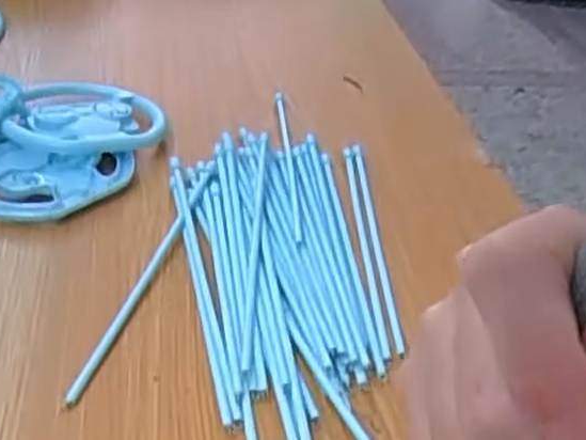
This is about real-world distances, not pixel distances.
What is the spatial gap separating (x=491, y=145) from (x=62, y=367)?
2.027 meters

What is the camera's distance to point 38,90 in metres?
0.531

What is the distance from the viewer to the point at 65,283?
0.410m

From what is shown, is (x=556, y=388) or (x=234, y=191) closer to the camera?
(x=556, y=388)

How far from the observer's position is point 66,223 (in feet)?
1.475

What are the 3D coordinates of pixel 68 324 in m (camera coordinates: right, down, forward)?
(-0.106, 0.049, 0.388)

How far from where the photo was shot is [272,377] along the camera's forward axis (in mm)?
362

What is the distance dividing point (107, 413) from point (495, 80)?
2385mm

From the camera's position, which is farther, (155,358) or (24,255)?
(24,255)

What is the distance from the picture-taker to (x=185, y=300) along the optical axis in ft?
1.342

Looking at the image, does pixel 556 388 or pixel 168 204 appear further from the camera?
pixel 168 204

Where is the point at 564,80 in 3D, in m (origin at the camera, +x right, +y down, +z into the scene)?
(0.858, -0.441, 2.624)

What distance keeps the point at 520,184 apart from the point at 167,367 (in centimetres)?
186.5

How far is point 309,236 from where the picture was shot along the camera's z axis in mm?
448

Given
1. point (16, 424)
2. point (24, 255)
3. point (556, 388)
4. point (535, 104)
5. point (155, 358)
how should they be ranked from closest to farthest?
point (556, 388), point (16, 424), point (155, 358), point (24, 255), point (535, 104)

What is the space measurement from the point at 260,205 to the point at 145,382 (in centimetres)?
13.7

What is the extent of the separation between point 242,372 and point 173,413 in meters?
0.035

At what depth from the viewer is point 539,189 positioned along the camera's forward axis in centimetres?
206.6

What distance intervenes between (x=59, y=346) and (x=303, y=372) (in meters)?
0.113

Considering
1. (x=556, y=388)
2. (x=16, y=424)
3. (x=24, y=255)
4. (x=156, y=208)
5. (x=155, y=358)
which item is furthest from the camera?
(x=156, y=208)

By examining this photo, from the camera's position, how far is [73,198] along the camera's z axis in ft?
1.500

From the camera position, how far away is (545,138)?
226.3 cm

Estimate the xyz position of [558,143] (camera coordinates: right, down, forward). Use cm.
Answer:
(72.1, -20.7, 225.0)
